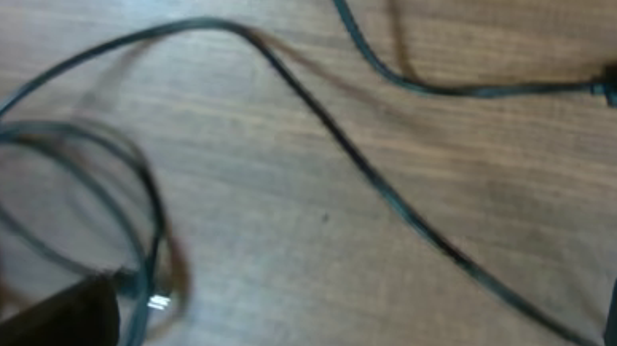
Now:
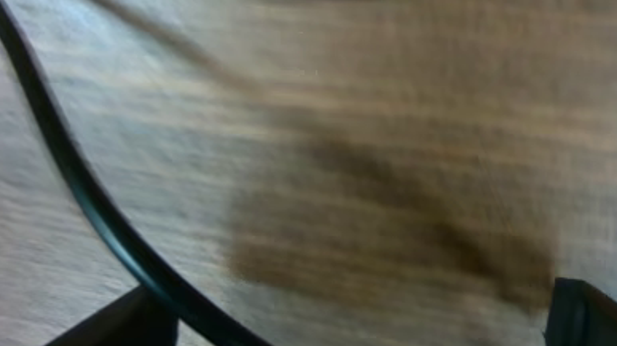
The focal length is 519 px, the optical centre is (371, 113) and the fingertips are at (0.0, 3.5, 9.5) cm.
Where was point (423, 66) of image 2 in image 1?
[527, 138]
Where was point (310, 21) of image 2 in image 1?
[460, 110]
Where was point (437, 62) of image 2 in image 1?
[535, 136]
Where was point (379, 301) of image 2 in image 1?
[493, 270]
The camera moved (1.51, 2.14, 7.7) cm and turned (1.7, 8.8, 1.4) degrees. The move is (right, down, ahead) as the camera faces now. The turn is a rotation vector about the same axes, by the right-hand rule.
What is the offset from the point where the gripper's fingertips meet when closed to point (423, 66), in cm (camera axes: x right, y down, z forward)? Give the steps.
In image 1: (527, 138)
Lens distortion: small
With the camera's turn undone = (527, 138) rotated by (-1.7, -8.8, -1.4) degrees = (444, 150)
Shift in y = 150 − 66 = 84 px
Pixels from centre = 150 − 113 = 37 px
Depth = (focal length × move down − pixels from centre × move ahead) ÷ shift = (519 × 2.14 − 37 × 7.7) ÷ 84 = (1110.66 − 284.9) ÷ 84 = 825.76 ÷ 84 = 9.8 cm
Right of the camera = (x − centre x) × depth ÷ focal length = (423 − 371) × 9.8 ÷ 519 = 1.0 cm
Down from the camera = (y − centre y) × depth ÷ focal length = (66 − 113) × 9.8 ÷ 519 = -0.9 cm
Offset = (right, down, depth) − fingertips = (1.0, -0.9, 9.8) − (0.0, 3.5, 9.5) = (1.0, -4.4, 0.3) cm
Between the fingers? no
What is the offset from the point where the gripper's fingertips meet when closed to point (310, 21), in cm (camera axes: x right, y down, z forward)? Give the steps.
In image 1: (460, 110)
Lens distortion: small
With the camera's turn undone = (460, 110) rotated by (-1.7, -8.8, -1.4) degrees = (380, 124)
Shift in y = 124 − 21 = 103 px
Pixels from centre = 124 − 113 = 11 px
Depth = (focal length × move down − pixels from centre × move ahead) ÷ shift = (519 × 2.14 − 11 × 7.7) ÷ 103 = (1110.66 − 84.7) ÷ 103 = 1025.96 ÷ 103 = 10.0 cm
Right of the camera = (x − centre x) × depth ÷ focal length = (310 − 371) × 10.0 ÷ 519 = -1.2 cm
Down from the camera = (y − centre y) × depth ÷ focal length = (21 − 113) × 10.0 ÷ 519 = -1.8 cm
Offset = (right, down, depth) − fingertips = (-1.2, -1.8, 10.0) − (0.0, 3.5, 9.5) = (-1.2, -5.3, 0.5) cm
Between the fingers? no
